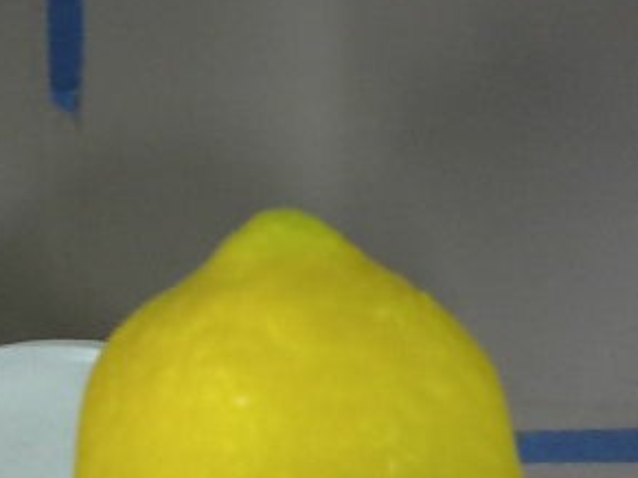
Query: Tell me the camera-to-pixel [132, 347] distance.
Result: approx. 13.9 cm
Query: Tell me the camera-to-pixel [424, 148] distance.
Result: approx. 28.8 cm
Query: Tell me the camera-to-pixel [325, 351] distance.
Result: approx. 13.1 cm
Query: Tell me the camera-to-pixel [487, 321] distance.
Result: approx. 29.7 cm
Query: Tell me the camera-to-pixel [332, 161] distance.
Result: approx. 28.6 cm
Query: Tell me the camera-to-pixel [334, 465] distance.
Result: approx. 12.4 cm
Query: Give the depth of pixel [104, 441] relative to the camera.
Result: approx. 13.3 cm
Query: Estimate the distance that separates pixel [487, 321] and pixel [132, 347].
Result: approx. 17.5 cm
